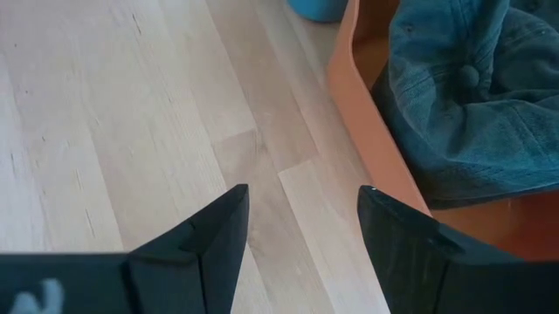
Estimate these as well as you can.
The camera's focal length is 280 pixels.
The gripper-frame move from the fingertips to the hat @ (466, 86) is 11.3 centimetres to the right, 3.4 centimetres up and 9.4 centimetres forward.
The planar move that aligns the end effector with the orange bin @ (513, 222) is 23.3 centimetres to the right and 11.2 centimetres down.
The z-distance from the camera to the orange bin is 29.2 centimetres.
